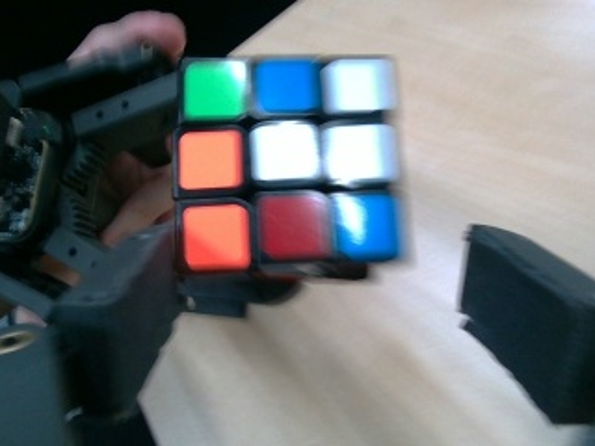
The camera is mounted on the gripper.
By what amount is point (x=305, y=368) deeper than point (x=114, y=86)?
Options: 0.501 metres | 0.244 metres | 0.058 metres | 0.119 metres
0.058 metres
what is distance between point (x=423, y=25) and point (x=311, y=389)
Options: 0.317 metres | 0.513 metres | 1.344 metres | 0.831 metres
0.317 metres
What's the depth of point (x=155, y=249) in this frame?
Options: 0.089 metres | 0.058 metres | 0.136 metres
0.089 metres
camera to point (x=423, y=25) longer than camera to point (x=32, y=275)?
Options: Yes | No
Yes
